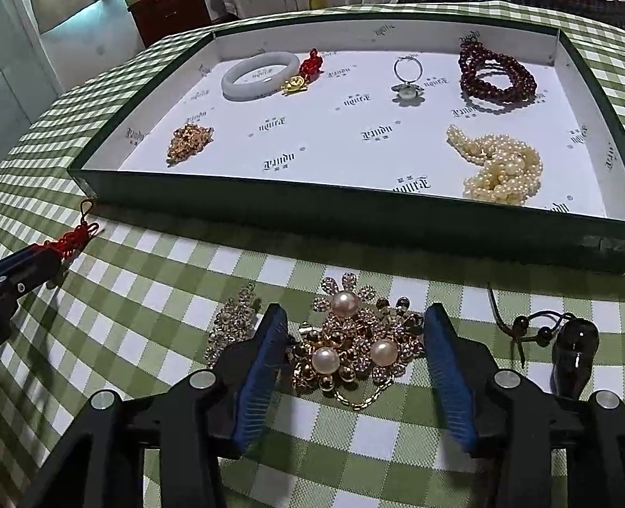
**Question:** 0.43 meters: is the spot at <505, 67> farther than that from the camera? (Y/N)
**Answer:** N

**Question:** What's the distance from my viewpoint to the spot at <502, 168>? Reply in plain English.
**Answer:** It's 0.137 meters away.

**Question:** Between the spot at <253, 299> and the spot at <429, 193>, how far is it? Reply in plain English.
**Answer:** roughly 0.096 meters

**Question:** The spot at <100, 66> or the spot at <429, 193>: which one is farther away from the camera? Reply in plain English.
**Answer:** My answer is the spot at <100, 66>.

